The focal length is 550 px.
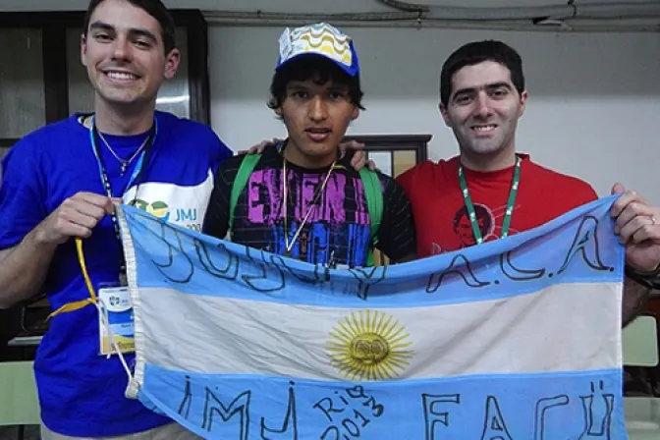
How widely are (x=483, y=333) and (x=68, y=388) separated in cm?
89

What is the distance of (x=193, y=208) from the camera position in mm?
1245

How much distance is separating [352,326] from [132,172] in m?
0.58

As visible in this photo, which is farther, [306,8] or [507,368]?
[306,8]

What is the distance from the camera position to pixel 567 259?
1.18 m

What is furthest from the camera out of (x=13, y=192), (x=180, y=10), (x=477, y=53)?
(x=180, y=10)

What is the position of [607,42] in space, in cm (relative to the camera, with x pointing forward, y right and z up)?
(308, 156, 100)

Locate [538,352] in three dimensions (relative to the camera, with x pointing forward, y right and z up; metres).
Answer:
(1.18, 0.45, -0.28)

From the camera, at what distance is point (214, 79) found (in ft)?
9.34

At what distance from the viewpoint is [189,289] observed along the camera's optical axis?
1.17 metres

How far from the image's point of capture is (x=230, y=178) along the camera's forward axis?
50.7 inches

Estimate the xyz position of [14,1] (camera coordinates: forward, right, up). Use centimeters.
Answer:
(273, -157, 109)

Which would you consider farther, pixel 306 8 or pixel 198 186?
pixel 306 8

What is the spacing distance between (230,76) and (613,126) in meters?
2.16

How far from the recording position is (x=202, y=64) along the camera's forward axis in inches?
106

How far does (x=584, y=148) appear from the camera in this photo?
3115mm

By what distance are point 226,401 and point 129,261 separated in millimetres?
357

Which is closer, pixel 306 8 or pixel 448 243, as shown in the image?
pixel 448 243

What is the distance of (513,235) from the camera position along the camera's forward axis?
3.95 ft

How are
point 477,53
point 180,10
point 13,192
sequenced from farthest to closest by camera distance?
point 180,10 → point 477,53 → point 13,192

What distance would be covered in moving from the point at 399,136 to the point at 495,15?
83 cm

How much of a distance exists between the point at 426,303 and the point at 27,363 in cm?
141

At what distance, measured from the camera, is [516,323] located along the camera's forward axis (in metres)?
1.18
